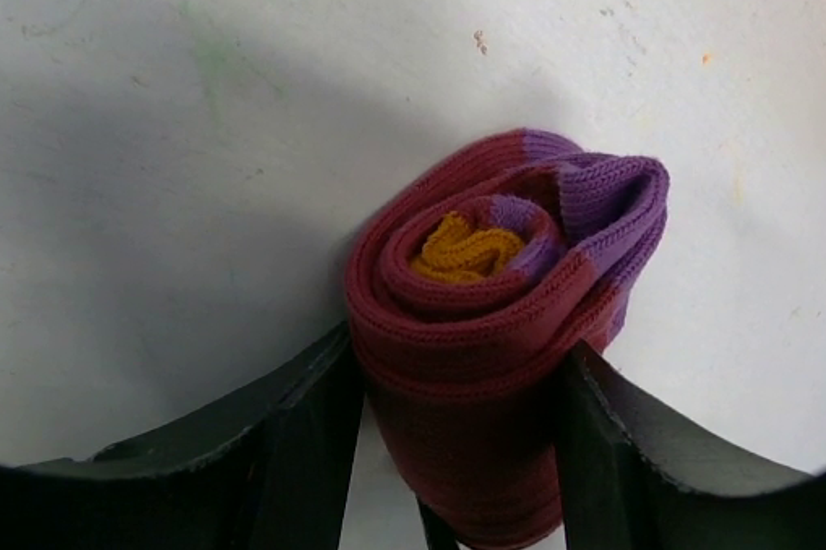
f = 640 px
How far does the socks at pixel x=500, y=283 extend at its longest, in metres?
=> It's 0.098 m long.
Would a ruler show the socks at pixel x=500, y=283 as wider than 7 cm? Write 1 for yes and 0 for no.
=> 0
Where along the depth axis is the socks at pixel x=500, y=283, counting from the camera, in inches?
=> Its depth is about 4.8 in.
